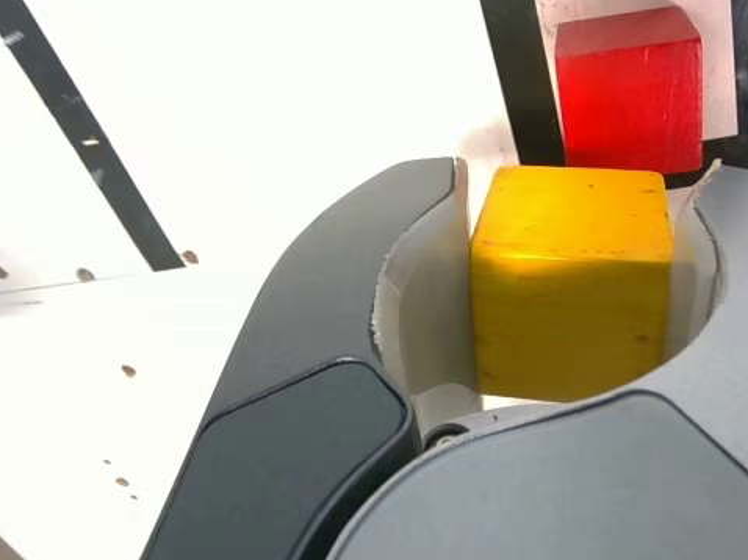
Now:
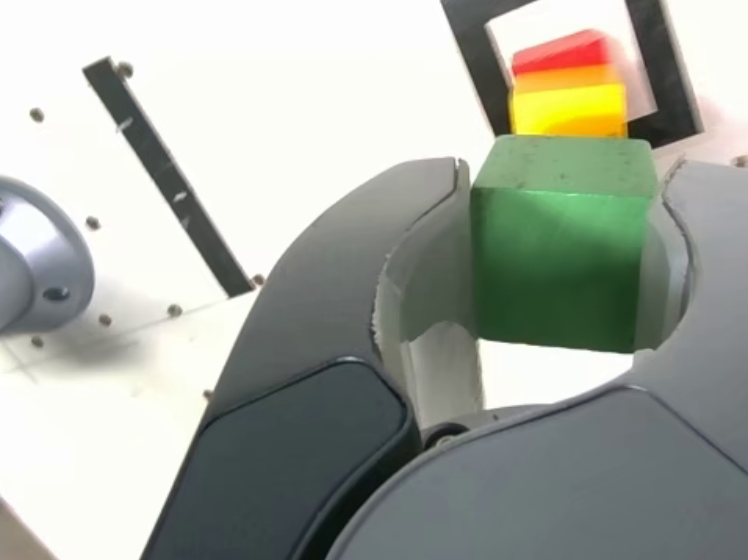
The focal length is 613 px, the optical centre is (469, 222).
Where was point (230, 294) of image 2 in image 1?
[156, 267]
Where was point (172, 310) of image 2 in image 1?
[82, 274]
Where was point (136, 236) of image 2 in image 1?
[35, 183]
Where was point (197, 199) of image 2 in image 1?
[113, 150]
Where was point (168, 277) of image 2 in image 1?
[76, 237]
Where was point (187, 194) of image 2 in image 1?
[99, 142]
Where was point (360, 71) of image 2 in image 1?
[341, 16]
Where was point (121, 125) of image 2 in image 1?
[7, 39]
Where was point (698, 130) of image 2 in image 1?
out of view
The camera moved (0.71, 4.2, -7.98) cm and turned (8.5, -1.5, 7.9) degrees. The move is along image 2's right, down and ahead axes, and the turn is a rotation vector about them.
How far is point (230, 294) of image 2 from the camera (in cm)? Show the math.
Match in image 1: (156, 267)
Lens distortion: small
With the camera's turn undone = (156, 267) rotated by (-8.5, 1.5, -7.9) degrees = (183, 401)
Shift in y = 401 − 294 = 107 px
Pixels from centre = 401 − 222 = 179 px
Depth = (focal length × move down − pixels from centre × move ahead) ÷ shift = (613 × 4.2 − 179 × (-7.98)) ÷ 107 = (2574.6 − (-1428.42)) ÷ 107 = 4003.02 ÷ 107 = 37.4 cm
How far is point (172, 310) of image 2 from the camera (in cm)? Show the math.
Match in image 1: (82, 274)
Lens distortion: small
With the camera's turn undone = (82, 274) rotated by (-8.5, 1.5, -7.9) degrees = (110, 419)
Shift in y = 419 − 310 = 109 px
Pixels from centre = 419 − 222 = 197 px
Depth = (focal length × move down − pixels from centre × move ahead) ÷ shift = (613 × 4.2 − 197 × (-7.98)) ÷ 109 = (2574.6 − (-1572.06)) ÷ 109 = 4146.66 ÷ 109 = 38.0 cm
